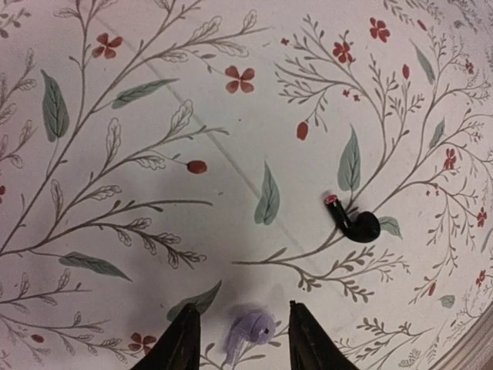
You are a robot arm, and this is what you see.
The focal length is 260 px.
**Question:** Report fingertip-to-small lavender earbud seen at (x=251, y=331) range. [inches] Digits only.
**Answer:** 1.2

